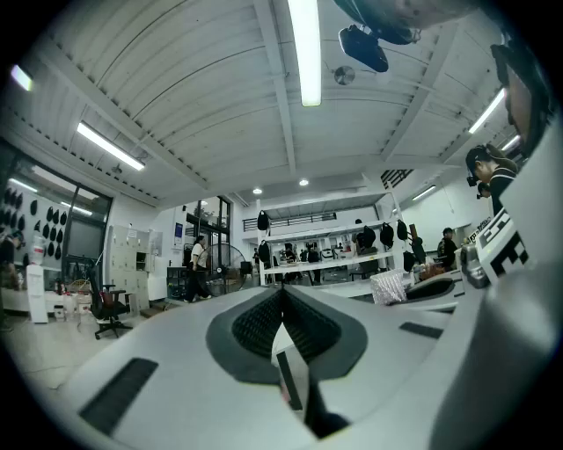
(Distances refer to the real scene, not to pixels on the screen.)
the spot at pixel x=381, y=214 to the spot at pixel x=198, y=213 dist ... 5.37 metres
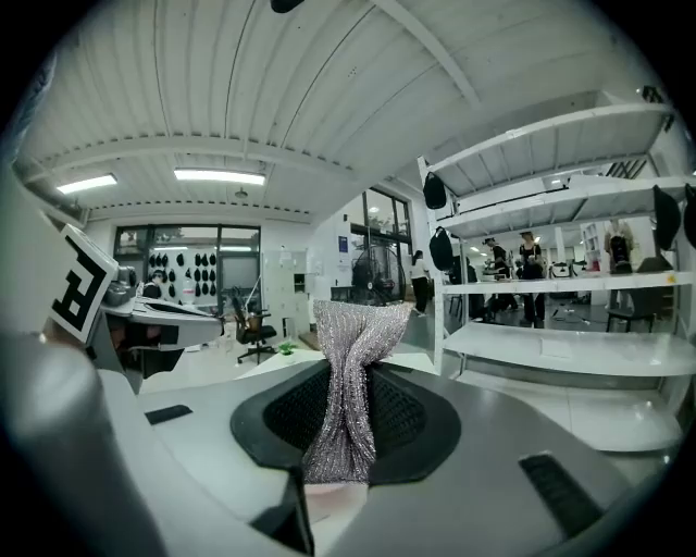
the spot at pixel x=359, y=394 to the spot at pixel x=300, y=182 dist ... 2.98 metres
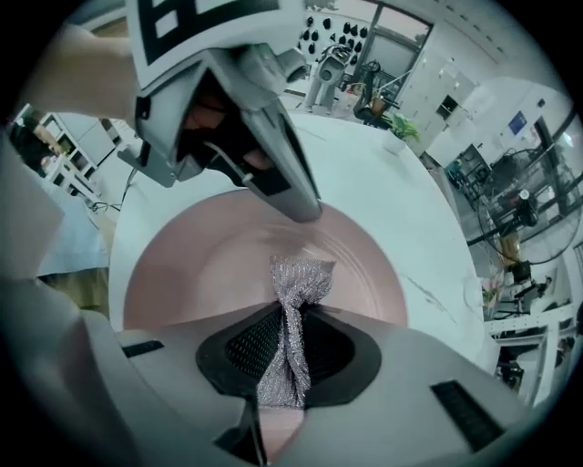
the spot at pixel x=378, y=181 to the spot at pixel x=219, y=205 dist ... 0.25 metres
